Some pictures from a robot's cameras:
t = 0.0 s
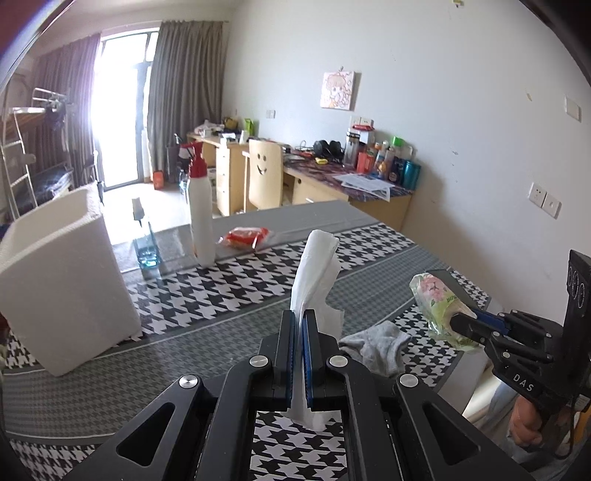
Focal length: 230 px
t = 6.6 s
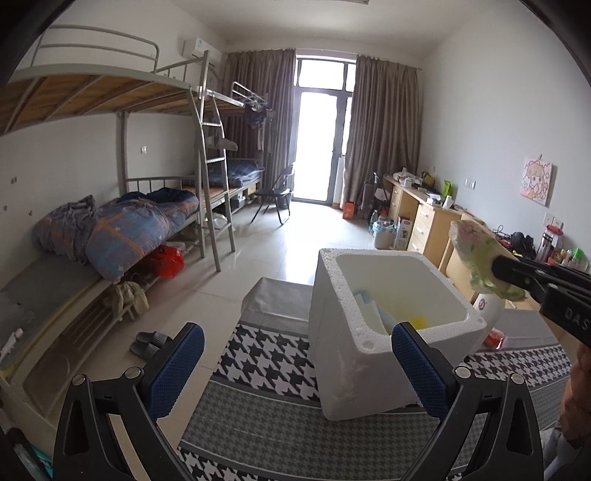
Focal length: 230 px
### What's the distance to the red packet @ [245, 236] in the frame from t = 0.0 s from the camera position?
0.413 m

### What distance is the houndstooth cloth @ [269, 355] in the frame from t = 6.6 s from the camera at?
0.334 m

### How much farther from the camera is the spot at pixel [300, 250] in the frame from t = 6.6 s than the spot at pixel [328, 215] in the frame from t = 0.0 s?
1.730 m

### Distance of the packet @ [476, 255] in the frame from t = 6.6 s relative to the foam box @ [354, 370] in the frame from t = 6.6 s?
0.145 m

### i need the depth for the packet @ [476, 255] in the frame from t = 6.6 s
0.149 m

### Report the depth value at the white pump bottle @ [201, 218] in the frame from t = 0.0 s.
0.314 m

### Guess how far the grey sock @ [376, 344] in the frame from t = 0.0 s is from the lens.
0.243 m

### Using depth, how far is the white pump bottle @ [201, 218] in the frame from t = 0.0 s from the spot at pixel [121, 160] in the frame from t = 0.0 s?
3.715 m

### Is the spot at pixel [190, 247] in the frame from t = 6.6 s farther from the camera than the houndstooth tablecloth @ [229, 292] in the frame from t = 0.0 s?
yep

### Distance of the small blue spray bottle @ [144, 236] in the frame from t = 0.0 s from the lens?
0.312 m

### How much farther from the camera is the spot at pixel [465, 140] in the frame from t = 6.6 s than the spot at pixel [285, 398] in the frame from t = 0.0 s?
1.651 m

